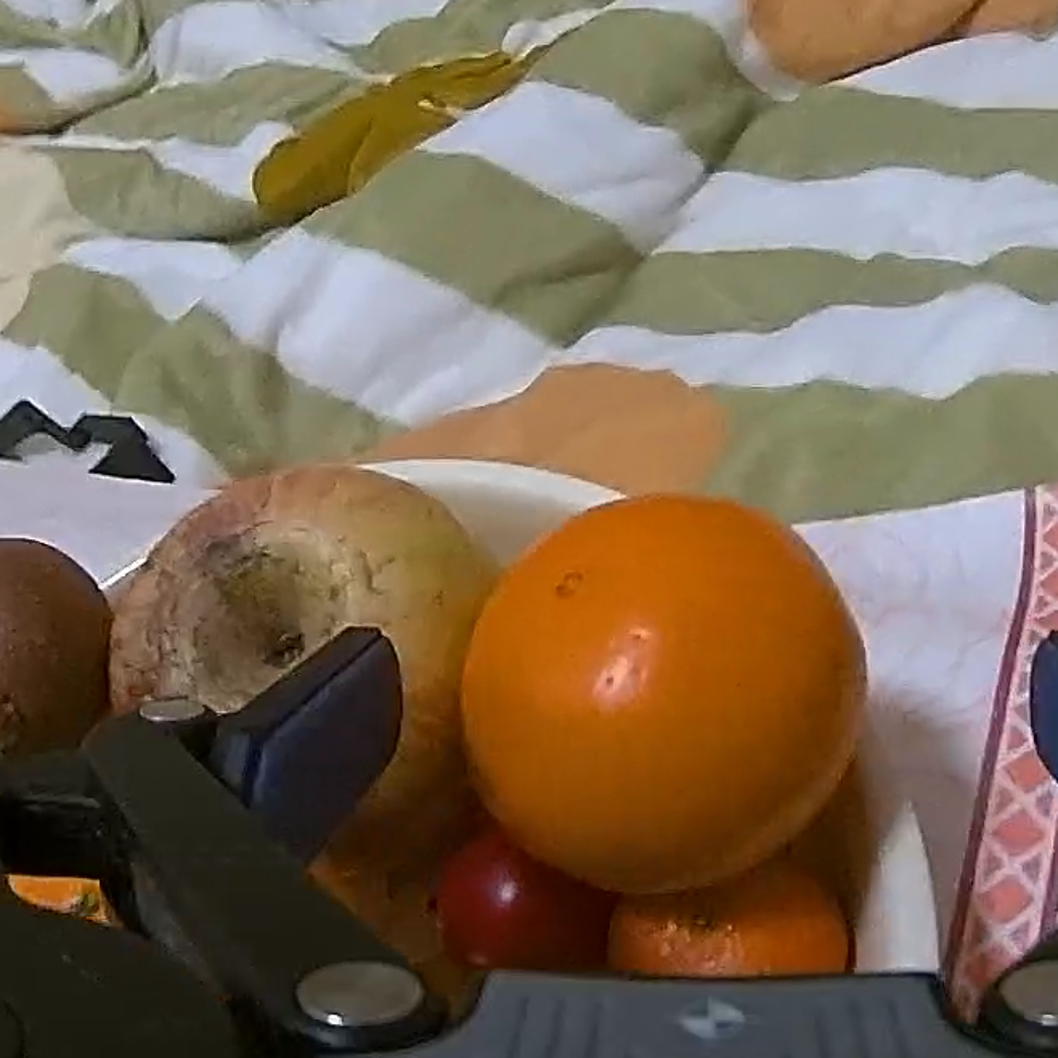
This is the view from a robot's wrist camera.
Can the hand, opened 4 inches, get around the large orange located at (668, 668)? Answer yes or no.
Yes.
